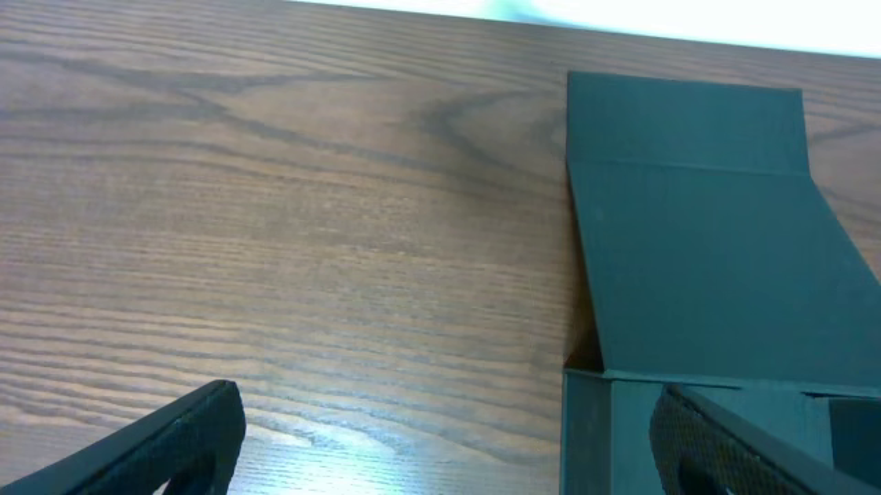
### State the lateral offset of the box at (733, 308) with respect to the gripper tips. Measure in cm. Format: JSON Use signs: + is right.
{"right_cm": 18.3}

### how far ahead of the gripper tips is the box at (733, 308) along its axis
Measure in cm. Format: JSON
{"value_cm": 16.4}

